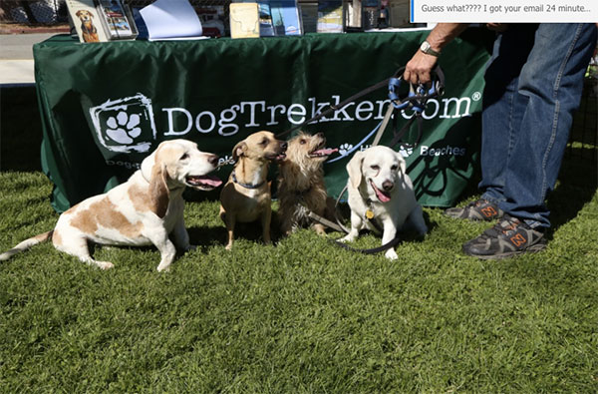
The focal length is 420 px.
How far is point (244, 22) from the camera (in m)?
3.688
